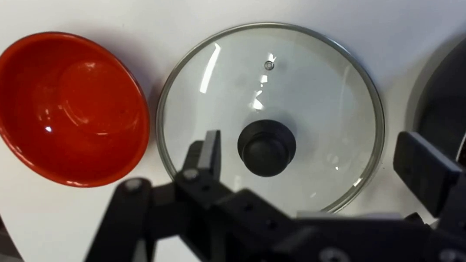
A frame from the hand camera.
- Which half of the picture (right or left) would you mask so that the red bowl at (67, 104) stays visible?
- right
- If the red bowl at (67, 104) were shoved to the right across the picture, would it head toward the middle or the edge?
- the middle
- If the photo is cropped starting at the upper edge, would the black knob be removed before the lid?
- no
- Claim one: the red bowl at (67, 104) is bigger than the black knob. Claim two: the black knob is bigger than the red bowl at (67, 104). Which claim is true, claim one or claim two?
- claim one
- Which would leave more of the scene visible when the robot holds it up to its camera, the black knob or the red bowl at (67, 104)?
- the black knob
